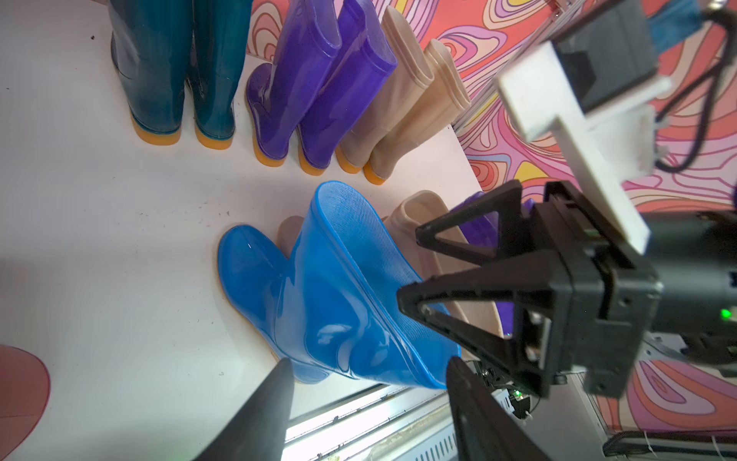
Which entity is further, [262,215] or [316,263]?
[262,215]

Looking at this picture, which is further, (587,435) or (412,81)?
(587,435)

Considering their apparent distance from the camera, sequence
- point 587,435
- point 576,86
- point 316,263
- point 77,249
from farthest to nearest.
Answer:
point 587,435
point 77,249
point 316,263
point 576,86

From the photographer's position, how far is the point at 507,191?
0.557ft

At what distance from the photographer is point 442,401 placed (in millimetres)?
469

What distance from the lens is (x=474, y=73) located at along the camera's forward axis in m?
0.889

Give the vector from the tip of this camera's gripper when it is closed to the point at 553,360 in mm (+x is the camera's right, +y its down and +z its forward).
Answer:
(80, 4, 17)

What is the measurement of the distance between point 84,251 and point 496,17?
102.3 cm

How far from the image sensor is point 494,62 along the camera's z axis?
869 mm

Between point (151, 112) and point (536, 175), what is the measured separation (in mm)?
960

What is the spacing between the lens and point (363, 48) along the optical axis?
0.349 meters

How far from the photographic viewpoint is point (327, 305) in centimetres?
21.5

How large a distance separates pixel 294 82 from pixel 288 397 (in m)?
0.366

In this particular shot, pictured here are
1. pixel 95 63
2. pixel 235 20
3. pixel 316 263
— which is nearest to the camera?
pixel 316 263

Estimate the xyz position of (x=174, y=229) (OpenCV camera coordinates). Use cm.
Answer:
(-28.2, 0.3, 37.2)

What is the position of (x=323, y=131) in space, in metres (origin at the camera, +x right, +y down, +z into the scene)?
(-0.084, -0.161, 0.468)

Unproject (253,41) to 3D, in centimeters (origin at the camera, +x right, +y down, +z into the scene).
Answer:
(-28.1, -42.0, 62.4)

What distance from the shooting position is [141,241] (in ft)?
1.135

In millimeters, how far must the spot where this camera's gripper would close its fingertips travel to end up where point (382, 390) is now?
384

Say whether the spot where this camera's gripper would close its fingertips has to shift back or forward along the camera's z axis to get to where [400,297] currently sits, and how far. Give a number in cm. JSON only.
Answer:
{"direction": "forward", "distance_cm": 5.4}

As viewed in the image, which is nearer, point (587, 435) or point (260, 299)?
point (260, 299)

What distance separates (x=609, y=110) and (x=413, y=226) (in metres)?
0.147

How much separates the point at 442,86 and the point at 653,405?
841 millimetres

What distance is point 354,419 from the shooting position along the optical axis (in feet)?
1.257

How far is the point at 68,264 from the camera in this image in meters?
0.301

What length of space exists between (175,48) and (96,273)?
0.269 metres

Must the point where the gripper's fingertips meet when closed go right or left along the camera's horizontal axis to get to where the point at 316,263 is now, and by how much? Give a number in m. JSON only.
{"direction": "left", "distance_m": 0.042}
